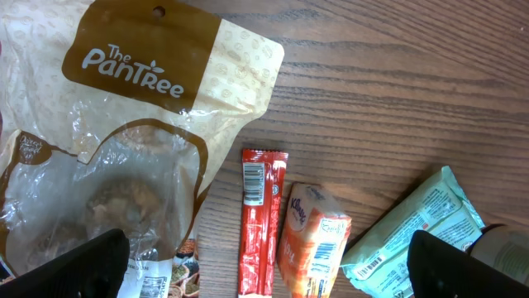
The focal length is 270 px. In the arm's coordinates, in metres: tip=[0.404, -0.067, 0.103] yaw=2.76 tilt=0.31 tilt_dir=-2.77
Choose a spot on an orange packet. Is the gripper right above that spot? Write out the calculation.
Orange packet: pixel (316, 228)
Spot straight below the gripper: (229, 160)
Gap right in the image ≈ 0.049 m
Gap up in the image ≈ -0.034 m
Image right, in the arm's axes = (cos(yaw), sin(yaw)) = (cos(2.76), sin(2.76)) = (-0.928, 0.372)
Image up, in the arm's axes = (-sin(yaw), cos(yaw)) = (-0.372, -0.928)
Move = gap right × image right + gap up × image up = 0.049 × (-0.928, 0.372) + (-0.034) × (-0.372, -0.928) = (-0.033, 0.050) m
Goal = tip + move = (0.404, -0.067) + (-0.033, 0.050) = (0.371, -0.017) m
Distance to move = √((-0.033)² + 0.050²) = 0.060 m
Lined up (within 0.02 m)? 0.060 ≥ 0.02, so no
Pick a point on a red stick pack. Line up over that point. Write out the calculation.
Red stick pack: pixel (263, 162)
Spot straight below the gripper: (229, 160)
Gap right in the image ≈ 0.024 m
Gap up in the image ≈ -0.001 m
Image right, in the arm's axes = (cos(yaw), sin(yaw)) = (cos(2.76), sin(2.76)) = (-0.928, 0.372)
Image up, in the arm's axes = (-sin(yaw), cos(yaw)) = (-0.372, -0.928)
Move = gap right × image right + gap up × image up = 0.024 × (-0.928, 0.372) + (-0.001) × (-0.372, -0.928) = (-0.022, 0.010) m
Goal = tip + move = (0.404, -0.067) + (-0.022, 0.010) = (0.382, -0.057) m
Distance to move = √((-0.022)² + 0.010²) = 0.024 m
Lined up before moving (within 0.02 m)? 0.024 ≥ 0.02, so no
